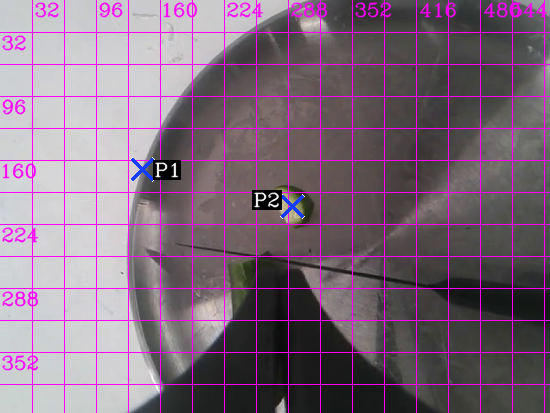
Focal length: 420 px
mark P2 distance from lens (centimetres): 21.8
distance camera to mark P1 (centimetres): 23.2
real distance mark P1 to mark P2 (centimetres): 8.5
